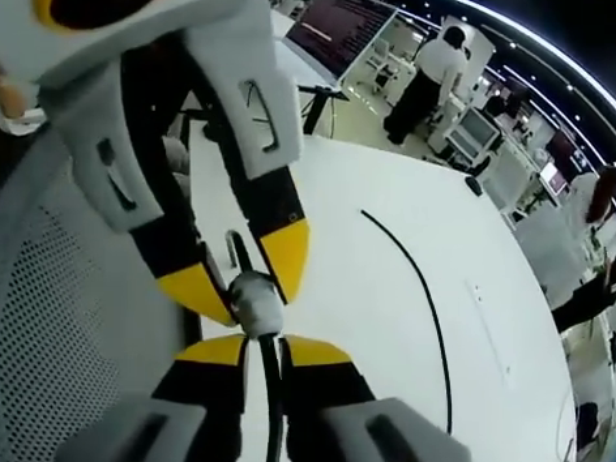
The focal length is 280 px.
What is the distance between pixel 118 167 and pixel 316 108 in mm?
757

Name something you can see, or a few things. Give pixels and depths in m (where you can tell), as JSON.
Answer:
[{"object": "gland", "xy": [255, 303], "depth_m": 0.108}, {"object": "black cable", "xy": [272, 401]}]

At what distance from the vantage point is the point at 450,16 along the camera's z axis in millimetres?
3733

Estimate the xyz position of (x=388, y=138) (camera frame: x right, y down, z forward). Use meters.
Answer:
(0.896, -0.982, 2.808)

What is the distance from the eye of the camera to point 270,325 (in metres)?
0.106

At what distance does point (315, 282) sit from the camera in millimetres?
394

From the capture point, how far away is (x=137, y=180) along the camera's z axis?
0.243 feet

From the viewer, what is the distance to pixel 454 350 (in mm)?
420

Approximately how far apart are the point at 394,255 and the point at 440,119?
127.00 inches

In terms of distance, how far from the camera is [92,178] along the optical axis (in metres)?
0.068

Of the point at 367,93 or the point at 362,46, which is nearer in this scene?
the point at 362,46

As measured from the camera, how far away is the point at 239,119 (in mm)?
80

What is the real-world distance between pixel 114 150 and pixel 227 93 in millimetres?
40

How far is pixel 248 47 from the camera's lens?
0.069 m

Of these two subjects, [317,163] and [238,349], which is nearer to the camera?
[238,349]

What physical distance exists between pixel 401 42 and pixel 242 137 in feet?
18.402

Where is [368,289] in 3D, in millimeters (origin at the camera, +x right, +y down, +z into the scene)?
(98, 92, 428)

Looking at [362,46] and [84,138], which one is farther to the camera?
[362,46]
